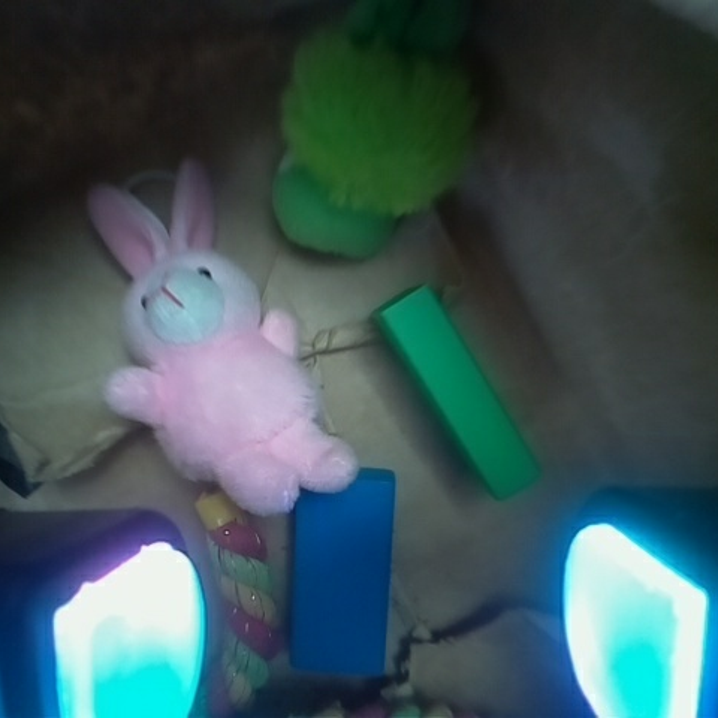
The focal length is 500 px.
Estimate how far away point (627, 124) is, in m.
0.10
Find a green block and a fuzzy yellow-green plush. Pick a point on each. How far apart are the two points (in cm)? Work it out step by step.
Green block: pixel (458, 389), depth ≈ 13.8 cm
Fuzzy yellow-green plush: pixel (373, 126), depth ≈ 11.7 cm
Gap across the image ≈ 6.9 cm
Depth gap = 13.8 - 11.7 = 2.1 cm
Total distance = sqrt(gap across the image^2 + depth gap^2) = sqrt(6.9^2 + 2.1^2) = 7.2 cm
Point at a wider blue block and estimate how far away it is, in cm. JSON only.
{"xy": [343, 569], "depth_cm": 15.7}
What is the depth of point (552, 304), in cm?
16.3
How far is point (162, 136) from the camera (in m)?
0.17
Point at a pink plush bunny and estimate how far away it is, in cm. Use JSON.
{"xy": [223, 376], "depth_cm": 12.7}
